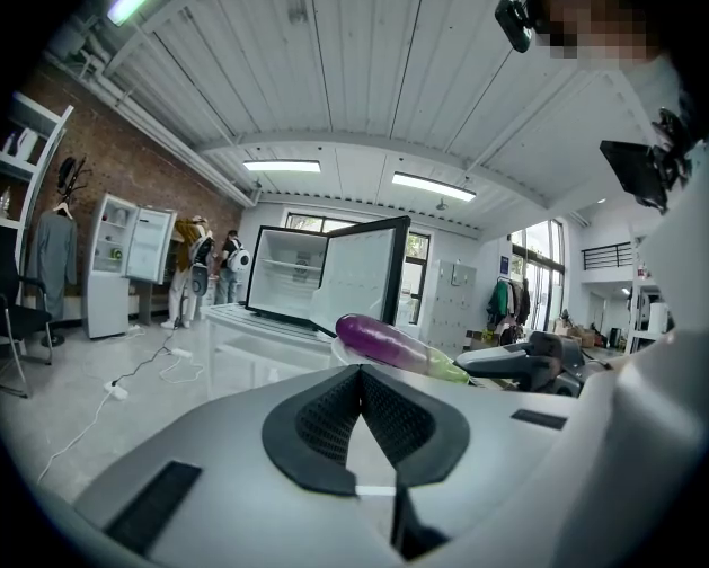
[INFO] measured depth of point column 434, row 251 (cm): 357
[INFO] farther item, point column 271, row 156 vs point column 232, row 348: point column 271, row 156
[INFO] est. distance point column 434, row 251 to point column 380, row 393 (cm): 399
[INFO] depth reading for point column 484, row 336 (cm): 337
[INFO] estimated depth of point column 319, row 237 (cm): 83
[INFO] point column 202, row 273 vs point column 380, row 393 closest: point column 380, row 393
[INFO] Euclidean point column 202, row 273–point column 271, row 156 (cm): 216
